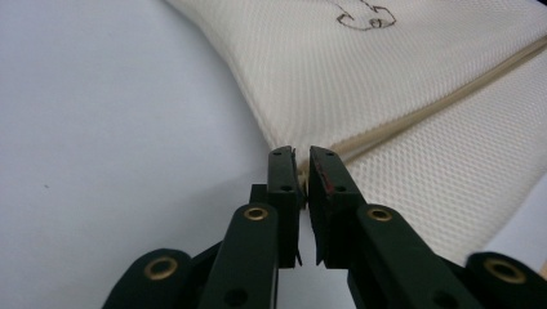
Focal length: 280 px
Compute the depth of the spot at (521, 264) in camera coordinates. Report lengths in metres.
0.058

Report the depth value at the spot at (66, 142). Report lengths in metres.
0.127

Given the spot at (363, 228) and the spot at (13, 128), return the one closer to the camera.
spot at (363, 228)

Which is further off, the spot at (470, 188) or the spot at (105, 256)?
spot at (470, 188)

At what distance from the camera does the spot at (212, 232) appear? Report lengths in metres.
0.123

